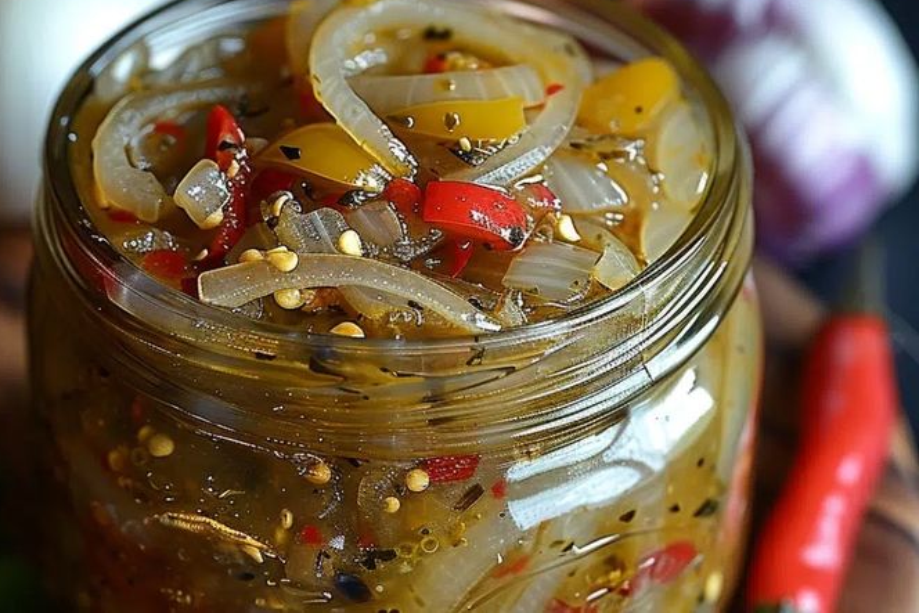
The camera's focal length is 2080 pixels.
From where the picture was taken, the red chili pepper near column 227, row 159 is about 9.1 inches away.
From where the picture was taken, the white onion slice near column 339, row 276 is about 8.5 inches away.
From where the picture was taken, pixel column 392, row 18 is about 9.8 inches away.
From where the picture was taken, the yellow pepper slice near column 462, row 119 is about 9.1 inches away.
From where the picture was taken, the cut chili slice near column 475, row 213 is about 8.7 inches away.
